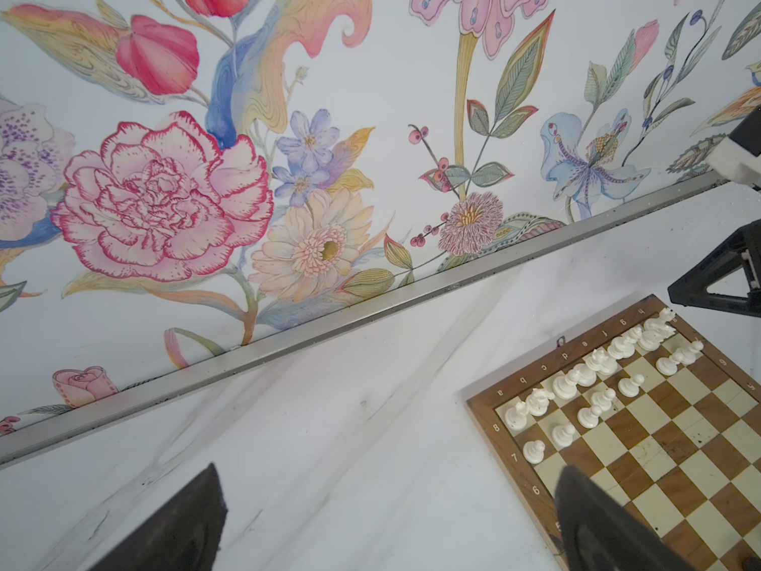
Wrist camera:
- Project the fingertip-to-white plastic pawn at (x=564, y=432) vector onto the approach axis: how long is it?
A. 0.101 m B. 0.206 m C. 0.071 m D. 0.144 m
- D. 0.144 m
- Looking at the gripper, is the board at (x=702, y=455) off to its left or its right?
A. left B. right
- B. right
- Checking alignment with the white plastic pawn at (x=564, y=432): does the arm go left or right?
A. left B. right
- B. right
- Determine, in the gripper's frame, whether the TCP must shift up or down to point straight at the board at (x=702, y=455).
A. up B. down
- B. down
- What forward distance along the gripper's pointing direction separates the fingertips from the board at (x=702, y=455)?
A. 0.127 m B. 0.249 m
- A. 0.127 m
